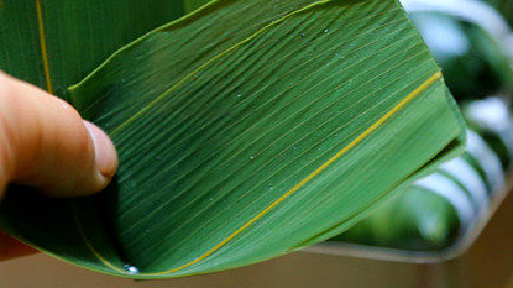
Input: How wide is the folded bamboo leaf at pixel (251, 125) where the fingers would close on it?
a: 7.1 centimetres
b: 2.0 centimetres
c: 3.7 centimetres
Output: a: 7.1 centimetres
Input: Tell me how far it is between the metal tray at pixel (360, 272) and the folded bamboo leaf at pixel (251, 125).
a: 15.1 centimetres
b: 31.9 centimetres
c: 7.2 centimetres
Output: a: 15.1 centimetres
Input: distance from camera to the metal tray at pixel (360, 272)?
a: 91.0 centimetres
b: 52.2 centimetres
c: 29.9 centimetres
Output: b: 52.2 centimetres
Input: Need depth of the folded bamboo leaf at pixel (251, 125) from the camera.
a: 39.0 centimetres
b: 77.5 centimetres
Output: a: 39.0 centimetres
